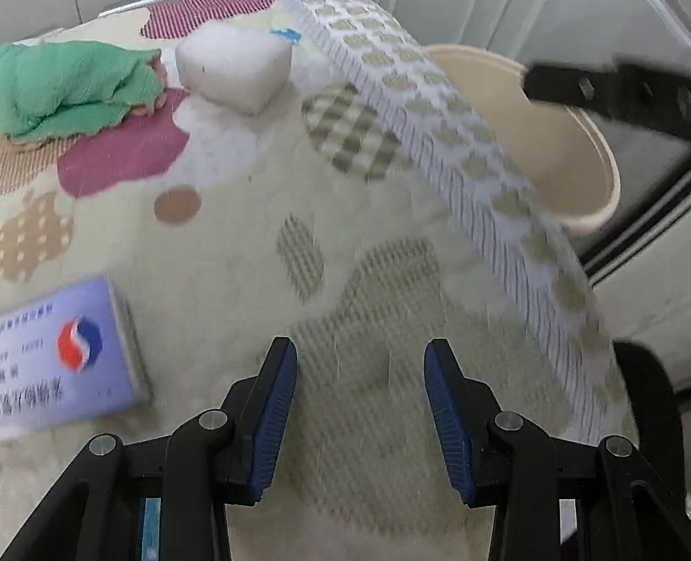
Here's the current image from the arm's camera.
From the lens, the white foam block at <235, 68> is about 16 cm away.
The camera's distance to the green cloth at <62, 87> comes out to 13 cm.
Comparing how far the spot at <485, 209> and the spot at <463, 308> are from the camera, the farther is the spot at <485, 209>.
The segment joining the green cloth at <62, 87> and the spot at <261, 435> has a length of 19 cm.
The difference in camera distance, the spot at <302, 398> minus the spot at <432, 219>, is -4 cm.
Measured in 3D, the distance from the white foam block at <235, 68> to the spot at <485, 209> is 14 cm.
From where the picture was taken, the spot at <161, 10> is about 22 cm away.
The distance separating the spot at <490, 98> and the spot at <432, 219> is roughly 36 cm.
